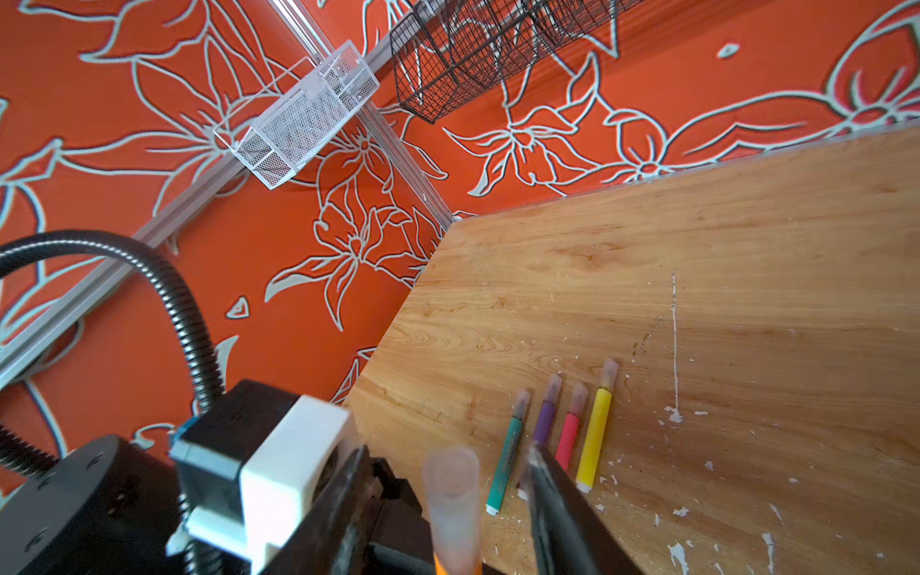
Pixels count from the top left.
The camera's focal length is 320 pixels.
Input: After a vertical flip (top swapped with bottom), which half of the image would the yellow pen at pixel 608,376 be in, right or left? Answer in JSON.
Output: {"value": "right"}
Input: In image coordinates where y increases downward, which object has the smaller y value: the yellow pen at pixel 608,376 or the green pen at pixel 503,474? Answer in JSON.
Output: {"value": "the yellow pen"}
